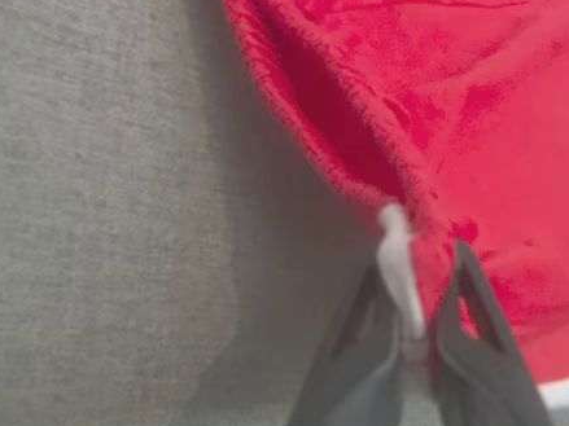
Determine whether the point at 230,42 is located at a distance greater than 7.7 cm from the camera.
yes
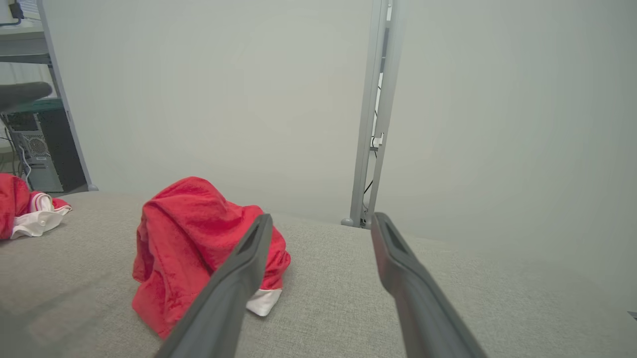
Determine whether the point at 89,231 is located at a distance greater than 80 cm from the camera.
no
